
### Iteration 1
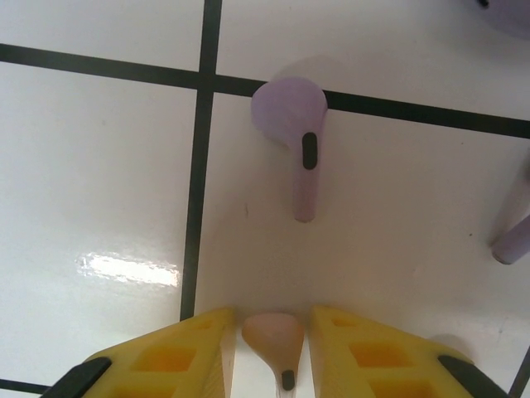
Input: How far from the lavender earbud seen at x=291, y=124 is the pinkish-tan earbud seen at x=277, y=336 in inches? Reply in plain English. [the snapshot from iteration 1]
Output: Around 2.2 in.

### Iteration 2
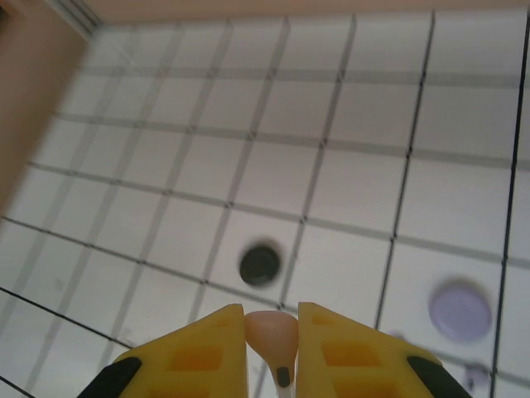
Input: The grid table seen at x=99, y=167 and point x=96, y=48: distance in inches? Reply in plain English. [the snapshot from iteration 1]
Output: That's roughly 1.1 in.
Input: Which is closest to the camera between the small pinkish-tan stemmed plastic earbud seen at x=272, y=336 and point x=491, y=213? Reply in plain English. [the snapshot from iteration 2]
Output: The small pinkish-tan stemmed plastic earbud seen at x=272, y=336, by the look of it.
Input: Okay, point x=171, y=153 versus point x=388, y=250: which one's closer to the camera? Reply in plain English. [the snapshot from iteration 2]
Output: Point x=388, y=250, by the look of it.
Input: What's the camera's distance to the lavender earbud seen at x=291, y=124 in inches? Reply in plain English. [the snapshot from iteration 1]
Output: Looks like 2.7 in.
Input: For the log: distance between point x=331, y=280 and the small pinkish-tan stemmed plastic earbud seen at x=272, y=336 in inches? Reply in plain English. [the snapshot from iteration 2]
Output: Roughly 10.8 in.
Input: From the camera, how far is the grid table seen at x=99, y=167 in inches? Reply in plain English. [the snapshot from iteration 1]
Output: Roughly 3.3 in from the viewpoint.
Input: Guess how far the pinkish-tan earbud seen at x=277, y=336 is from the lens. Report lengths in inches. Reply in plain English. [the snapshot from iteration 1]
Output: I'd say 3.4 in.
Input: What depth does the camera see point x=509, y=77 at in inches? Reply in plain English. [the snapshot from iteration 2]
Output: Close to 14.2 in.
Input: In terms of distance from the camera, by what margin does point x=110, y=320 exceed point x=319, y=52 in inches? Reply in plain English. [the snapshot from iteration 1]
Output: I'd say 0.9 in.
